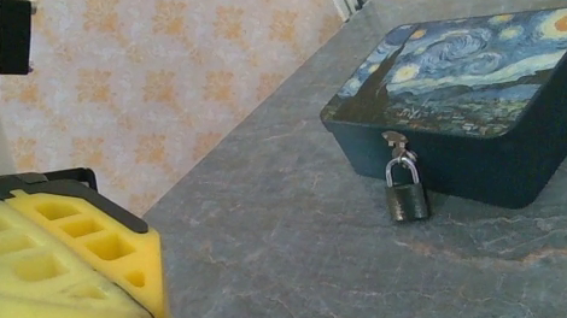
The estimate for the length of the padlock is 51 mm.
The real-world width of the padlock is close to 28 mm.
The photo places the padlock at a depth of 374 mm.
